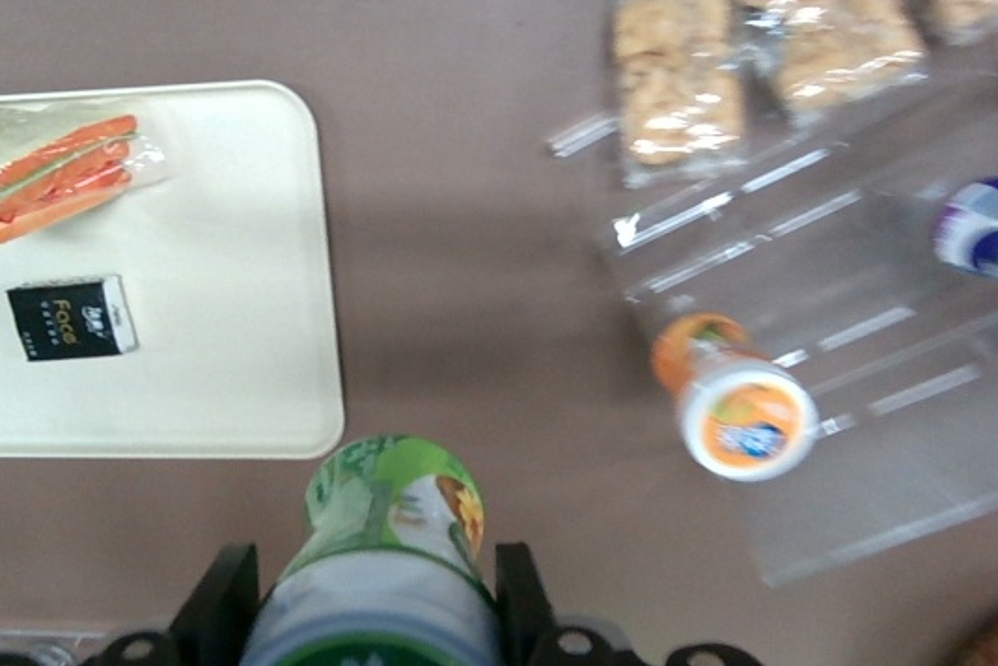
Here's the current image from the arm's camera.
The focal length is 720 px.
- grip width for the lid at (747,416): 6 cm
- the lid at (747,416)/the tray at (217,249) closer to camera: the lid
